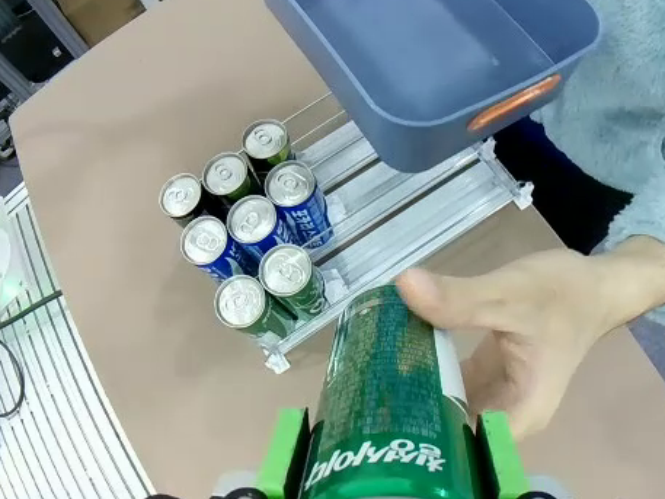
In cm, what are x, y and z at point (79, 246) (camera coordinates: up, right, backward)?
(1.0, -37.5, -71.6)

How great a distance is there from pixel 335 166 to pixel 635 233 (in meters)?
0.454

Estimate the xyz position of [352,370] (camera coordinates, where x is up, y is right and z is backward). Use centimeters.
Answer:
(-3.4, 0.6, -14.6)

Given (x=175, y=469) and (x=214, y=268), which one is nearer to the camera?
(x=214, y=268)

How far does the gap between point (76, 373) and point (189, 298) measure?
0.317 metres

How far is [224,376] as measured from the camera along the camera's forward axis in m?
0.621

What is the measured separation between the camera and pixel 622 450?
51.7 cm

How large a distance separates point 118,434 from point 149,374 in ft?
0.670

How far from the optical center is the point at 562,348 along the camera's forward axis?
0.736 feet

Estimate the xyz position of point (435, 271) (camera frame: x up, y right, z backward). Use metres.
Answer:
(-0.025, 0.123, -0.617)

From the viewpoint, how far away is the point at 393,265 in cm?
62.4

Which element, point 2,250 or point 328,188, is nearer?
point 328,188

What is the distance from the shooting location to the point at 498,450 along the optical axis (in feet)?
0.371

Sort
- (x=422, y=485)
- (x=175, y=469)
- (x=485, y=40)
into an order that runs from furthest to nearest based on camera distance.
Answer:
(x=175, y=469)
(x=485, y=40)
(x=422, y=485)

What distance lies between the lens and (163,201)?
22.35 inches

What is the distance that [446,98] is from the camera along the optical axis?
41.6 centimetres

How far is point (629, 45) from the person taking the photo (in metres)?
0.422

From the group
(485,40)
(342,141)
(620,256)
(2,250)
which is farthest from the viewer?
(2,250)

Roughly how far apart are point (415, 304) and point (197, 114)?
0.653 meters

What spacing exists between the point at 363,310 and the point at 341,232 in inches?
18.19

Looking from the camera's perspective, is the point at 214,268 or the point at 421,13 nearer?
the point at 421,13

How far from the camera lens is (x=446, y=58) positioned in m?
0.428

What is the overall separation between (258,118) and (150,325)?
0.320 metres
